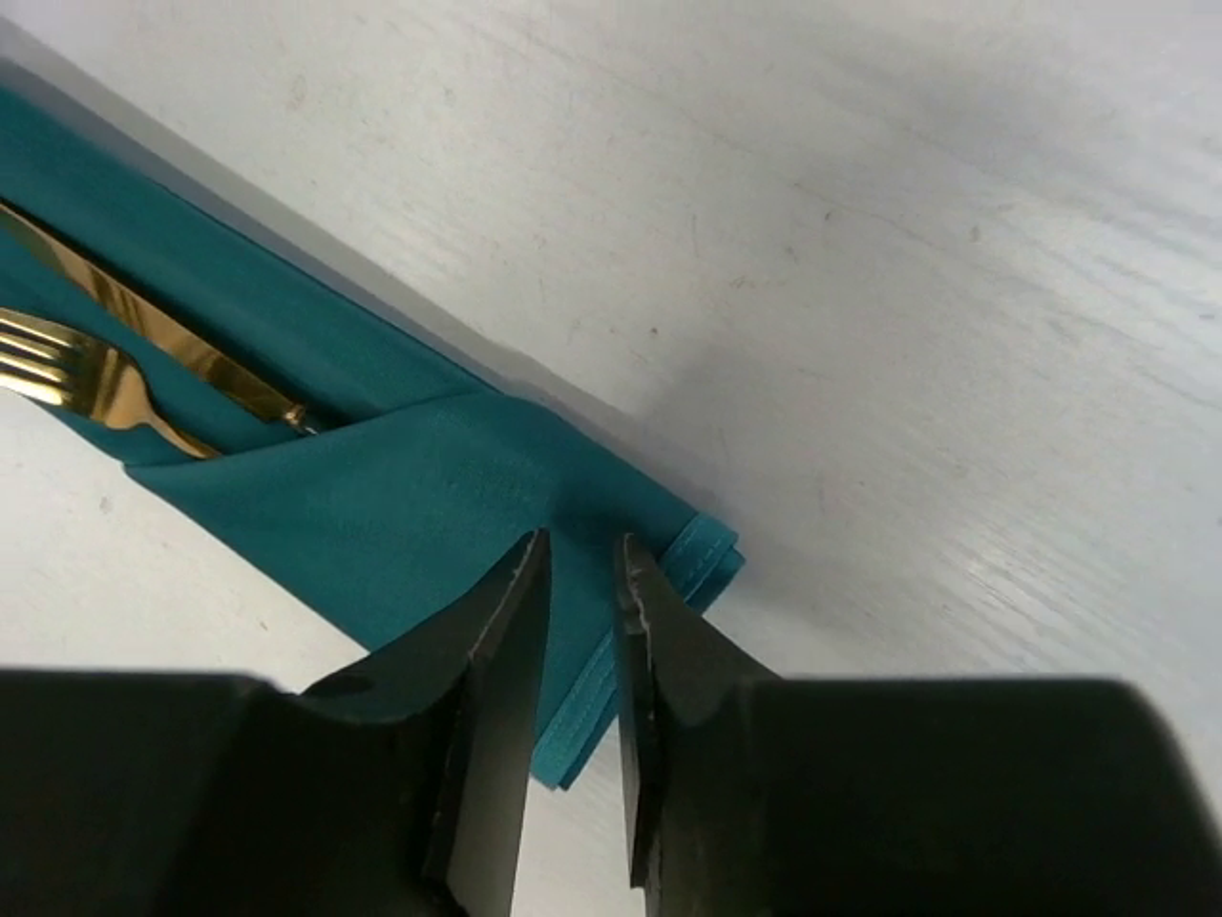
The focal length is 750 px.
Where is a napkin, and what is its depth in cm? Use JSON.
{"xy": [375, 516], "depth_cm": 18.1}
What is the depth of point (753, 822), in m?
0.030
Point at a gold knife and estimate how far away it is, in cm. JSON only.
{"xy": [107, 291], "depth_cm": 19.0}
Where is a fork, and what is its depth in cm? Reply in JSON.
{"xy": [52, 363], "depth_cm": 19.9}
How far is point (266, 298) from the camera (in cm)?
17.9
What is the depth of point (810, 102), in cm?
13.2
